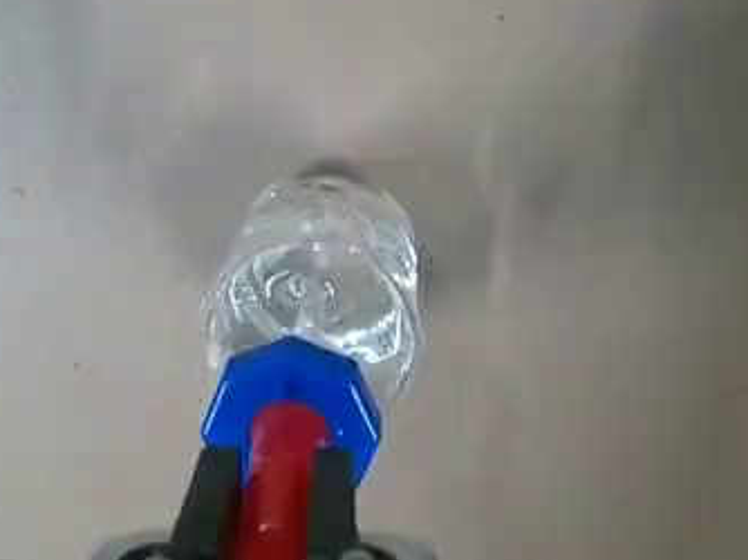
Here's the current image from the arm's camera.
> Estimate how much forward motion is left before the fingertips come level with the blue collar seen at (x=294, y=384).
19 millimetres in the pointing direction.
